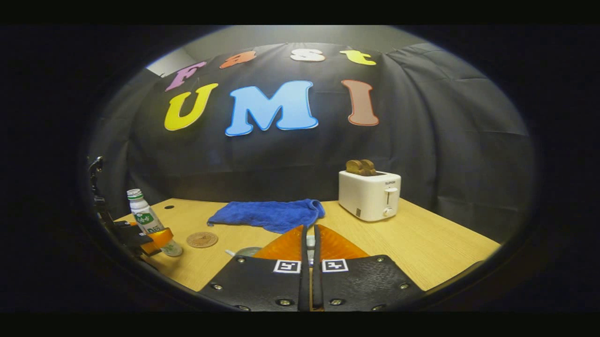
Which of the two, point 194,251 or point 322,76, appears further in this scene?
point 322,76

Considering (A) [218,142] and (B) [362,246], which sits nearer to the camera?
(B) [362,246]

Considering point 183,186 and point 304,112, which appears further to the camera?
point 183,186

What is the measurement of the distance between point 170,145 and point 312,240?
918 mm

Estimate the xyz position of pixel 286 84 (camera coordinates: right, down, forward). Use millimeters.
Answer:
(-41, -463, 518)

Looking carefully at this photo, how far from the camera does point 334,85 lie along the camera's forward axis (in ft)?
1.677

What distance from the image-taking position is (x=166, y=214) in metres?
0.488

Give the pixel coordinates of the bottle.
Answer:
(143, 217)

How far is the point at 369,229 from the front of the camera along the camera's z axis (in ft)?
1.170

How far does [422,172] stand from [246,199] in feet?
2.566

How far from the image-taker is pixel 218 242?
0.329 m

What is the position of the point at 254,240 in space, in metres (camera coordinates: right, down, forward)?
(-0.106, 0.163, 0.352)

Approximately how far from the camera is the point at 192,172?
0.649 m

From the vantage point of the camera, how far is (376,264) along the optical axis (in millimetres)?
64

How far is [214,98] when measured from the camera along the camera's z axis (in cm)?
54.7

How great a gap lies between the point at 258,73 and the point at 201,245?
78.1cm

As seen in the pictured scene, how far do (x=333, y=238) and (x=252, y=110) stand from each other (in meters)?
0.622

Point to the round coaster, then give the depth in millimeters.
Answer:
[202, 240], 324 millimeters

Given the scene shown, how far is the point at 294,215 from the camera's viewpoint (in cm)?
47.9
